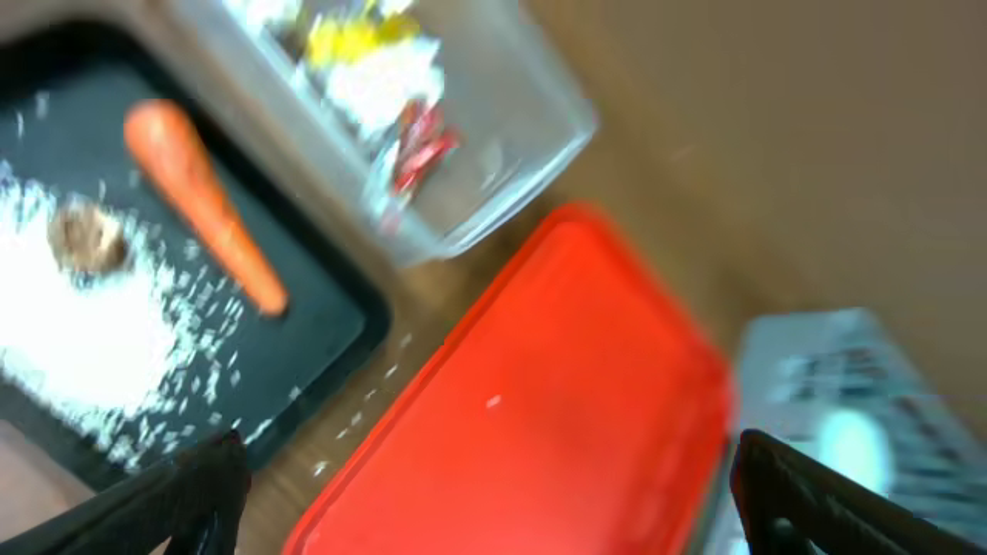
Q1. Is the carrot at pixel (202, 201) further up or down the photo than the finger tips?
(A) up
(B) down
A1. (A) up

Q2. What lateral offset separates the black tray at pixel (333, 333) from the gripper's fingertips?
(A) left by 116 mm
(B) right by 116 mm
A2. (A) left by 116 mm

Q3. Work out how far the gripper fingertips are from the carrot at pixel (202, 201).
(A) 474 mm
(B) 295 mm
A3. (B) 295 mm

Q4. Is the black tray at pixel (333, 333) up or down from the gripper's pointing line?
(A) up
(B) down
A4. (B) down

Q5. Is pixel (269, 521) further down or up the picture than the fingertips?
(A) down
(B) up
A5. (A) down

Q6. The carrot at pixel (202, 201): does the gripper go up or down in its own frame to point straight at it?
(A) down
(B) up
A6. (A) down

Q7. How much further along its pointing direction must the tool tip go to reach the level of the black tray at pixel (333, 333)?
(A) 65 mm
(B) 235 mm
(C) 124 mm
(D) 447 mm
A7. (B) 235 mm

